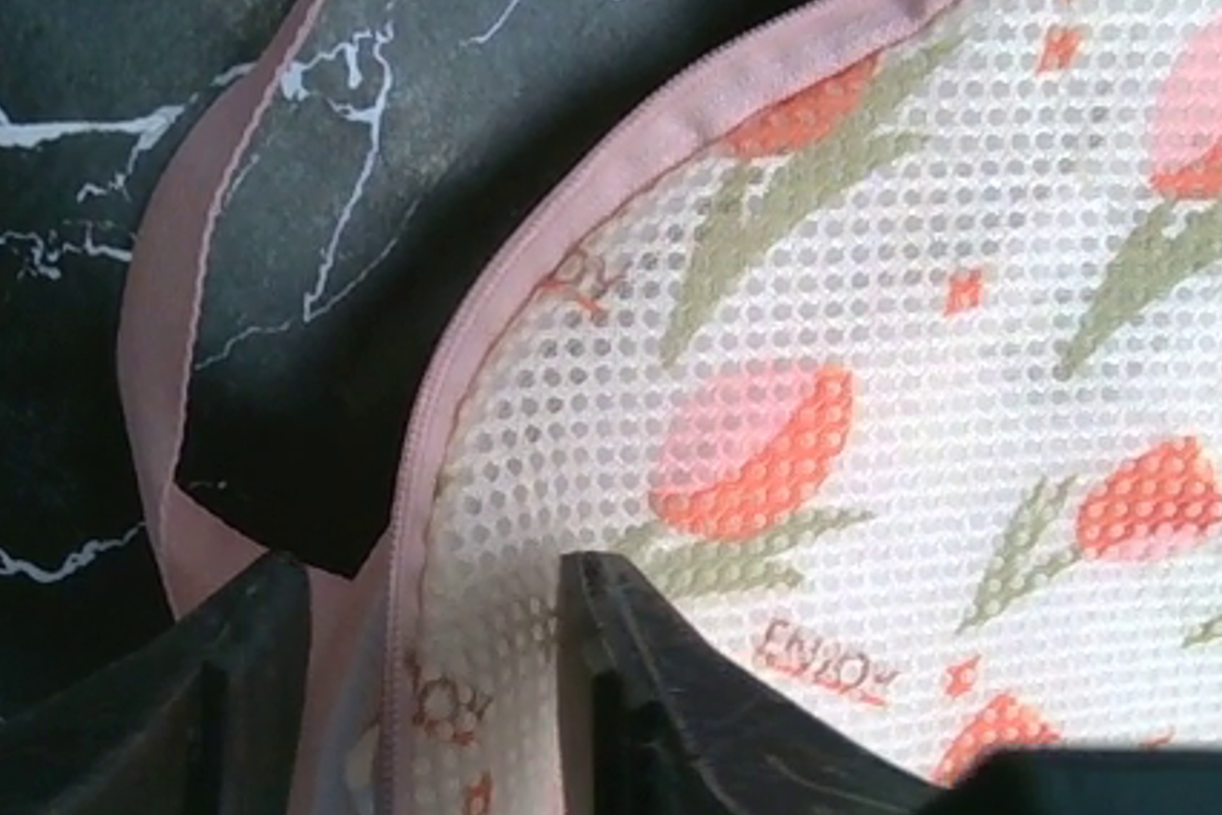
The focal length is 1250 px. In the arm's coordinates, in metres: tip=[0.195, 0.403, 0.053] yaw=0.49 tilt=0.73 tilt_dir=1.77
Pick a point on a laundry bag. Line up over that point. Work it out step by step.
Laundry bag: at (1091, 328)
Going straight down, the gripper lands at: (428, 577)
Offset right in the image ≈ 0.088 m
Offset up in the image ≈ 0.028 m
Image right, in the arm's axes = (cos(yaw), sin(yaw)) = (cos(0.49), sin(0.49)) = (0.882, 0.471)
Image up, in the arm's axes = (-sin(yaw), cos(yaw)) = (-0.471, 0.882)
Move = offset right · image right + offset up · image up = 0.088 · (0.882, 0.471) + 0.028 · (-0.471, 0.882) = (0.064, 0.066) m
New position = tip + move = (0.195, 0.403) + (0.064, 0.066) = (0.259, 0.469) m
Length of the move = √(0.064² + 0.066²) = 0.092 m
Lined up to begin with (within 0.02 m)? 0.092 ≥ 0.02, so no
